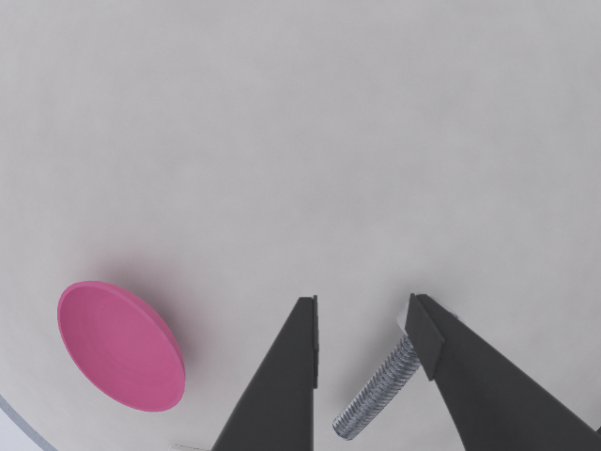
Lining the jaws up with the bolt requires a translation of 2.3cm to the right and 6.7cm down.
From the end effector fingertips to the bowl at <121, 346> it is 18.2cm.
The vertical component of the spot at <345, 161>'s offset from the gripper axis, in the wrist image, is 5.1cm up.
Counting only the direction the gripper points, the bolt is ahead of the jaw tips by 3.1cm.
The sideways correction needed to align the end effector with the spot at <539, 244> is 13.3cm to the right.
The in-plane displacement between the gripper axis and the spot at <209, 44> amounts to 7.4cm to the left and 11.7cm up.
